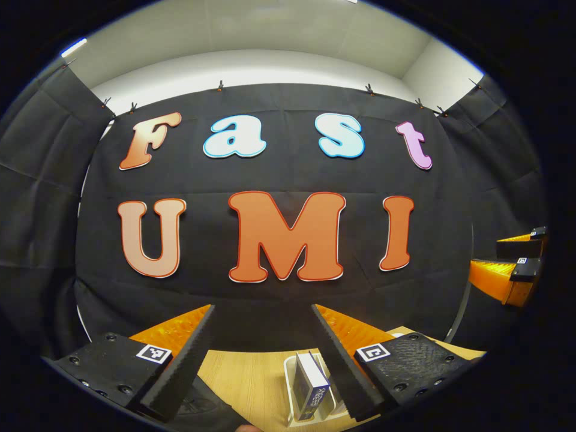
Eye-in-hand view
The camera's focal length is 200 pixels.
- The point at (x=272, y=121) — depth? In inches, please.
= 26.2
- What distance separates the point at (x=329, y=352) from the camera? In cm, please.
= 8.6
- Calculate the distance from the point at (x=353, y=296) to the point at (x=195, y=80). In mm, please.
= 1388
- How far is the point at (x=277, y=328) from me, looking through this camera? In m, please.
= 0.579
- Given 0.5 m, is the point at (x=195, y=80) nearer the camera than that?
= no
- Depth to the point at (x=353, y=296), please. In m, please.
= 0.633
